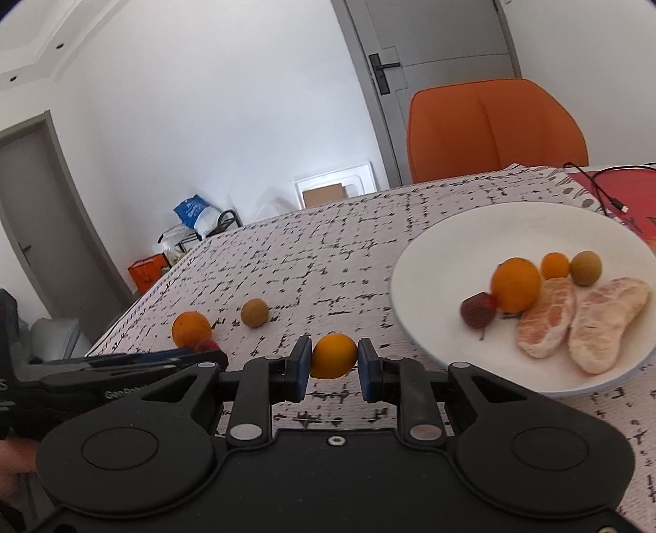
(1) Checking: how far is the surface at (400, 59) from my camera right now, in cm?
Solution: Looks like 128.3 centimeters.
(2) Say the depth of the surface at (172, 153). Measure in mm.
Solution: About 1777 millimeters.
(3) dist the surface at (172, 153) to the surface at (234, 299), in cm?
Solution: Approximately 196.6 centimeters.
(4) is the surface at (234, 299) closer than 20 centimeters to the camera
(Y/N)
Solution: N.
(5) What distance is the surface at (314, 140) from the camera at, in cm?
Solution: Somewhere near 162.6 centimeters.
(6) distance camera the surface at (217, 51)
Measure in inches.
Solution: Somewhere near 54.0 inches.
